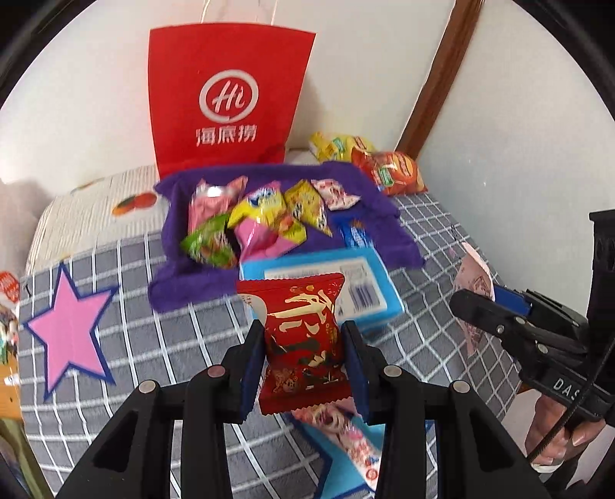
(1) Can you estimate how far pixel (347, 87) is from pixel (454, 374) in inches?
Solution: 23.7
(2) How far into the scene is pixel (454, 374), counting from the camera in inches?
Solution: 9.9
(3) Which is the closer of the two, pixel (358, 96) or pixel (347, 433)?
Solution: pixel (347, 433)
(4) When you look at this picture and think about how far things are from the camera, which would you say is nearer, pixel (347, 87) or pixel (439, 324)?
Solution: pixel (439, 324)
(5) What is the distance between pixel (186, 143) and pixel (439, 324), measured point to point in inches?
Solution: 18.2
(6) distance camera pixel (186, 143)
In inches, please.
Solution: 11.3
